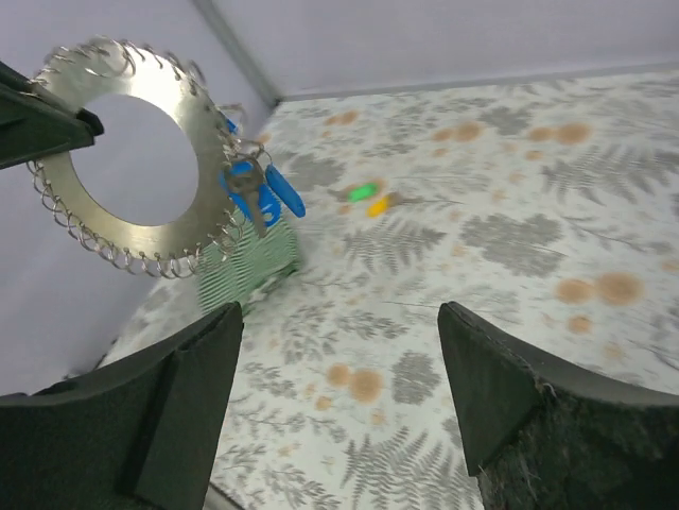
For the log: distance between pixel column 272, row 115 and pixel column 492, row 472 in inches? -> 37.5 in
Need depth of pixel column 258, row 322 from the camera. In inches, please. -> 24.3 in
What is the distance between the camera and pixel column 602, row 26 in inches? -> 22.1 in
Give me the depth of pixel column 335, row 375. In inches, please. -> 20.1 in
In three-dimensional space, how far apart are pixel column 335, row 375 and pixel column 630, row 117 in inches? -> 19.6 in
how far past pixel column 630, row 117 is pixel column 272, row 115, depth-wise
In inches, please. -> 16.7 in
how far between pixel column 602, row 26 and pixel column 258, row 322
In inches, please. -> 25.0 in
